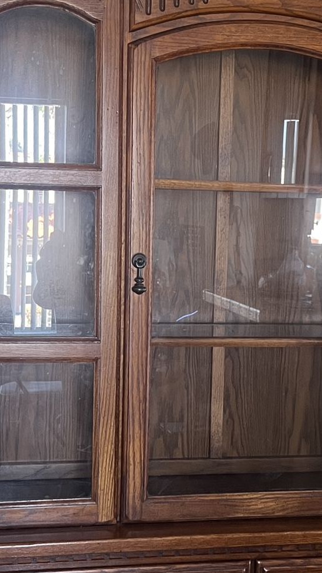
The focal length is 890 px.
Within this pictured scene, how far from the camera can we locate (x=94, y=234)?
1.84 metres

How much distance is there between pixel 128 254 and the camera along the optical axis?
184 centimetres

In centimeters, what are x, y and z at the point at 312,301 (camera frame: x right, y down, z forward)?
(34, 3, 198)

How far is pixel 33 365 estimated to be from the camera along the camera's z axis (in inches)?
72.4

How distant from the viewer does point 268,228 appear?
198 cm

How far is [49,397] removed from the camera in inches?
73.0

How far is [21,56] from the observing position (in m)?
1.80

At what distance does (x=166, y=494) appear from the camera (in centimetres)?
189

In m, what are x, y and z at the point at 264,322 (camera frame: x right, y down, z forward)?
(0.23, 0.08, 1.99)

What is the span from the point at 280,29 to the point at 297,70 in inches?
4.1

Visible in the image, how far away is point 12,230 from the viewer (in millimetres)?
1812

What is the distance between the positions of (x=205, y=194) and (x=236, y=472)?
0.63 meters

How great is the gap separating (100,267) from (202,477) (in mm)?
528

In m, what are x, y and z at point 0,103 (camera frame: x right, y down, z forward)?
(-0.31, -0.36, 1.80)

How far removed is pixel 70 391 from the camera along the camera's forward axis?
1864 mm

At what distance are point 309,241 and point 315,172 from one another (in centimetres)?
15

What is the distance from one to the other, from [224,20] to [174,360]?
72cm

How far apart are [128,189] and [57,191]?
0.14 metres
